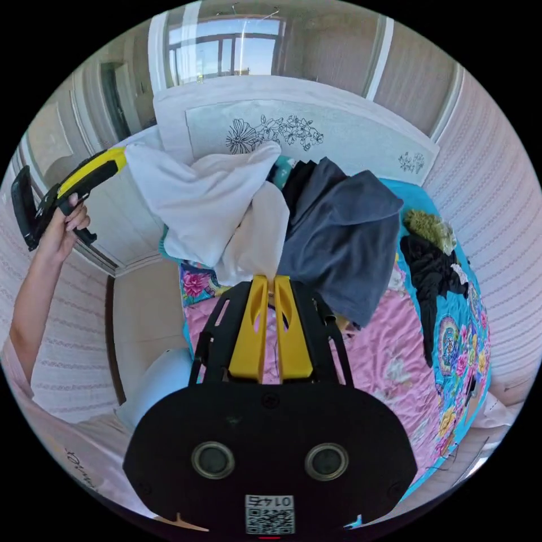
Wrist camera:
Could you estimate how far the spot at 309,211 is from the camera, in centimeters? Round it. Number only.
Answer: 22
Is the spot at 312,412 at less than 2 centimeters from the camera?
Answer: No.
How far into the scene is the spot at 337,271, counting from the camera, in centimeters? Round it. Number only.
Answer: 23
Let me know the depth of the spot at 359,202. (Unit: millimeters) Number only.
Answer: 223
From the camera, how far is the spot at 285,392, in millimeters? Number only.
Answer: 46
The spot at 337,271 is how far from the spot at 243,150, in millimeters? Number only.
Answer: 533
